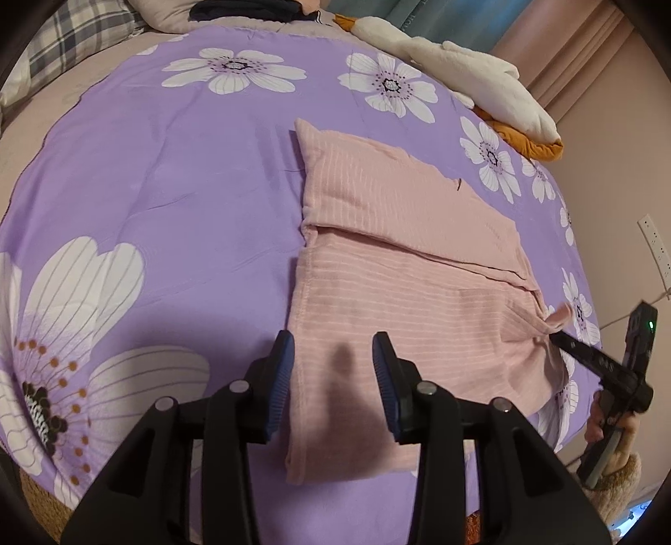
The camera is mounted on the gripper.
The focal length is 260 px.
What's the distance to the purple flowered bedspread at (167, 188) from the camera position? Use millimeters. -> 157
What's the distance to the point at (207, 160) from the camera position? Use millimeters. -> 185
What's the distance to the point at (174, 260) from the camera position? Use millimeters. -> 136
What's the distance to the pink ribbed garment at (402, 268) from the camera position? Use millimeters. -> 208
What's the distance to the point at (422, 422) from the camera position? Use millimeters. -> 64
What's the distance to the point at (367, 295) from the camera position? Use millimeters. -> 180
